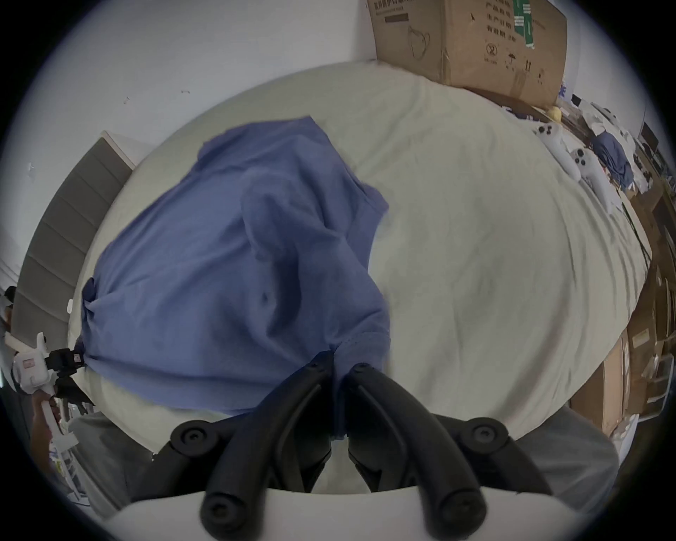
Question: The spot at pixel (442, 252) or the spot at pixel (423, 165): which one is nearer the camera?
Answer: Going with the spot at pixel (442, 252).

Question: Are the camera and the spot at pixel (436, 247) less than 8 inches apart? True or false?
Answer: True

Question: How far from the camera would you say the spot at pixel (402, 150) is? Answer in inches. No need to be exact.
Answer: 7 inches, roughly.

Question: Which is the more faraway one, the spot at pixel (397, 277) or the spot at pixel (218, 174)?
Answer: My answer is the spot at pixel (218, 174).

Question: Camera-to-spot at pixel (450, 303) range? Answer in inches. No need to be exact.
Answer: I'd estimate 5 inches.

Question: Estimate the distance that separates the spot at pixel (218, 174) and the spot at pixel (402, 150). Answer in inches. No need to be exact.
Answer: About 10 inches, straight-line.

